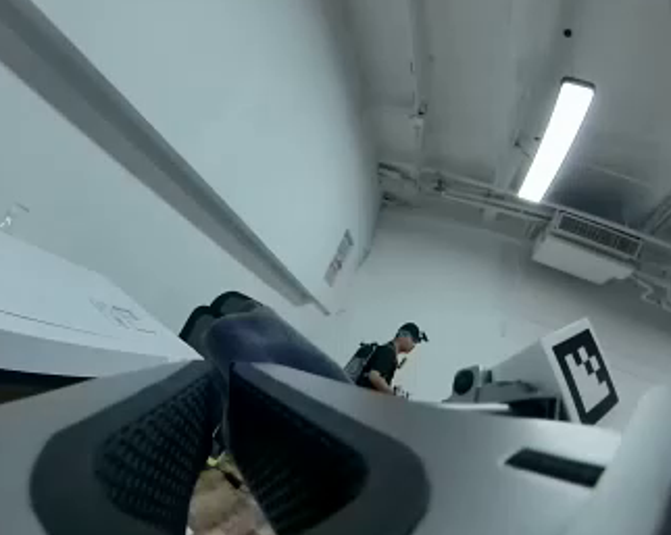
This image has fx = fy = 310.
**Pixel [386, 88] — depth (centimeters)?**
around 247.8 centimeters

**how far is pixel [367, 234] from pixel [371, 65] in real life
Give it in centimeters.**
around 208.0 centimeters

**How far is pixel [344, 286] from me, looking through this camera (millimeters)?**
around 3874 millimeters

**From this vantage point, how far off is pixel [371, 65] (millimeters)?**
around 2302 millimeters

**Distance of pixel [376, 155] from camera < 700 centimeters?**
yes

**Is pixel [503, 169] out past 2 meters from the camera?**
yes

